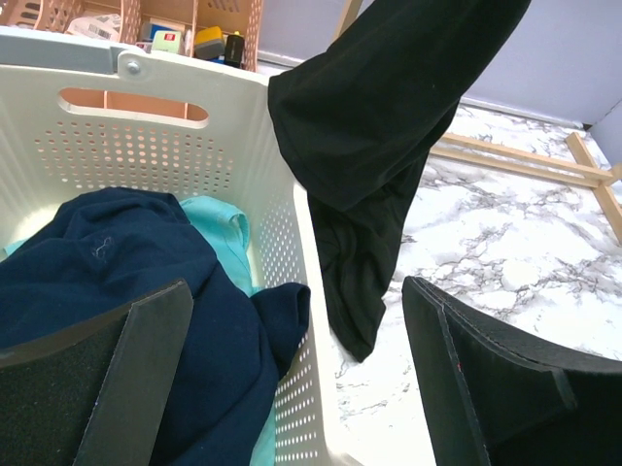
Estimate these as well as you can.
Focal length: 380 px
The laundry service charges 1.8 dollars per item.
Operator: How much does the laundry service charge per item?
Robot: It charges 1.8 dollars per item.
Operator: Say the depth of point (x=211, y=135). Roughly is fine. Answer in a sentence.
Robot: The estimated depth of point (x=211, y=135) from the camera is 35 centimetres.
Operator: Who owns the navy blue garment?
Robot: I can't tell who owns it from the photo.
Operator: If I'm looking through this camera, how far away is point (x=263, y=175)? Roughly is fine. Answer in a sentence.
Robot: Point (x=263, y=175) has a depth from the camera of 37 centimetres.
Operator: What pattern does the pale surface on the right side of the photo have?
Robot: It has a white marble pattern with grey veins.
Operator: i need the depth for the basket at pixel (x=282, y=243)
Roughly is fine. Answer in a sentence.
Robot: From the viewpoint of this photo, the basket at pixel (x=282, y=243) is 33 centimetres away.
Operator: does point (x=384, y=274) exceed 70 centimetres in distance from the camera
Robot: No.
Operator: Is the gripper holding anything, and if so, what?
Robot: Nothing visible between its jaws
